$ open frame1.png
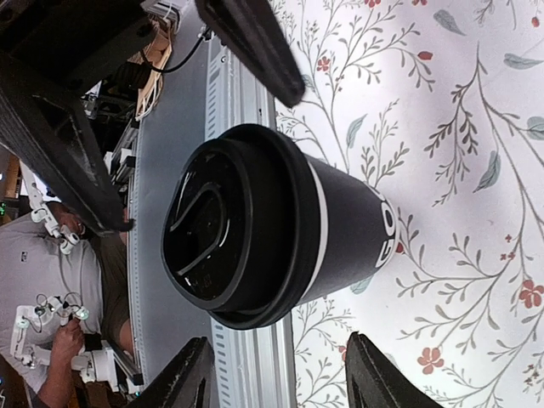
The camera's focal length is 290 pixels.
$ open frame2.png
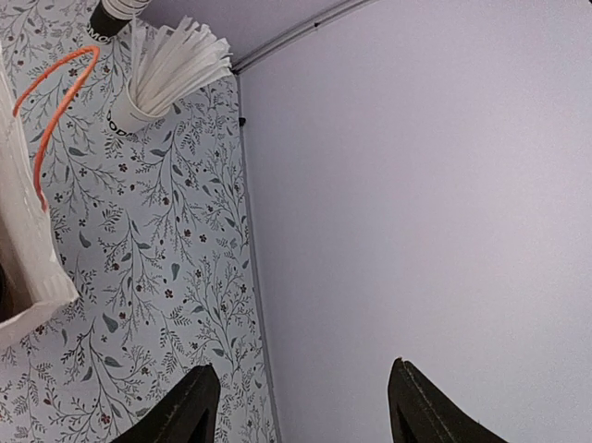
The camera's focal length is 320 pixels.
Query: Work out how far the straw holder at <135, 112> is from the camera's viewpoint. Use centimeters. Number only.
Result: 41.9
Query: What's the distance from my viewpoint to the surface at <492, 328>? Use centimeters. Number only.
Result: 45.2
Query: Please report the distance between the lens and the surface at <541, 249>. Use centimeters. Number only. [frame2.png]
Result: 42.5
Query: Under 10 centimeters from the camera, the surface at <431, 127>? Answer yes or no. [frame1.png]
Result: no
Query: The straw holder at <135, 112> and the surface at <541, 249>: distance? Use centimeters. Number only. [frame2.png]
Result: 69.7
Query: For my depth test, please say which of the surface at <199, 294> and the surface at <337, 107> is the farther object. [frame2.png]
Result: surface at <337, 107>
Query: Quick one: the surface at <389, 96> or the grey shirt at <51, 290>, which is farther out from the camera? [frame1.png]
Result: grey shirt at <51, 290>
